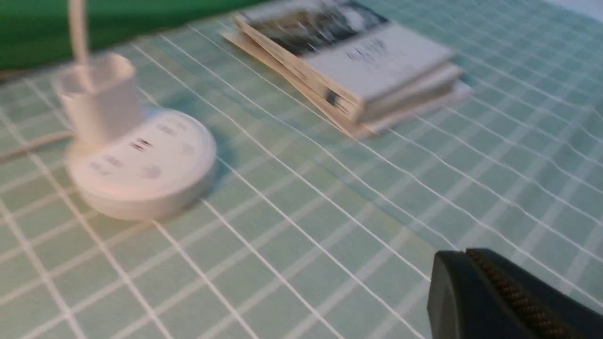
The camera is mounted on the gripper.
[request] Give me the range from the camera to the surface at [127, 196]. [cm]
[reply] 36.3 cm
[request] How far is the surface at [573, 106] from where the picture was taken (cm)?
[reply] 56.9 cm
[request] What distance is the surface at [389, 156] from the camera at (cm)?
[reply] 46.8 cm
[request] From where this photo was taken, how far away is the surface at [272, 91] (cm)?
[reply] 54.4 cm
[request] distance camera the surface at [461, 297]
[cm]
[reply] 9.4 cm
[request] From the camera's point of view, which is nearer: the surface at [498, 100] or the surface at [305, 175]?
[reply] The surface at [305, 175]
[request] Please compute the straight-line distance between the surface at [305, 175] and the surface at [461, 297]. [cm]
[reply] 34.5 cm
